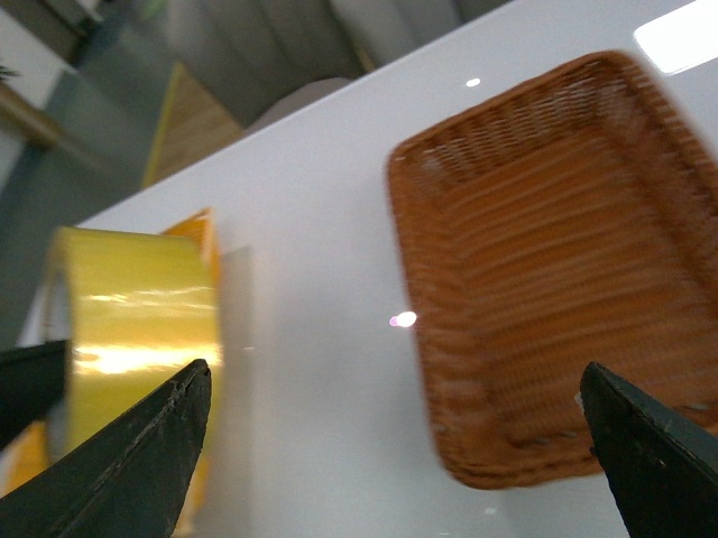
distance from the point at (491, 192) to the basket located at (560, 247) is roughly 9.7 centimetres
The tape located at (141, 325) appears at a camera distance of 17.4 centimetres.
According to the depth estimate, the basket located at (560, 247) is 40.0 centimetres from the camera.
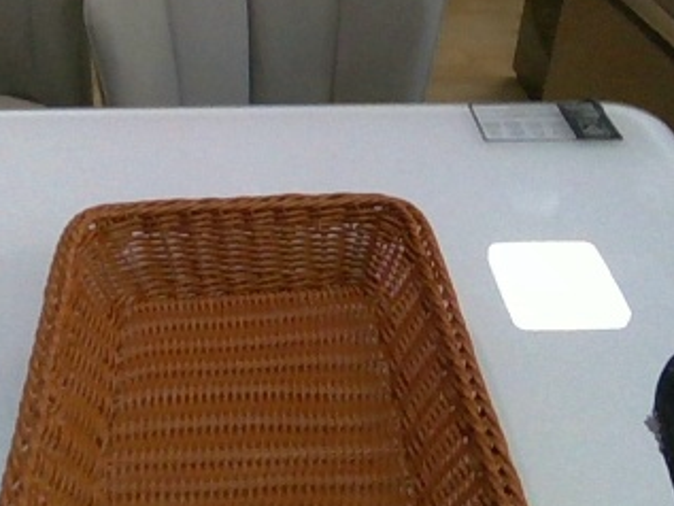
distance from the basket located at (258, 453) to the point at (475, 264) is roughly 24.9 centimetres
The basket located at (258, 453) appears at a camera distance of 49.4 centimetres.
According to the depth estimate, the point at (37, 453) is 41.9 centimetres from the camera.
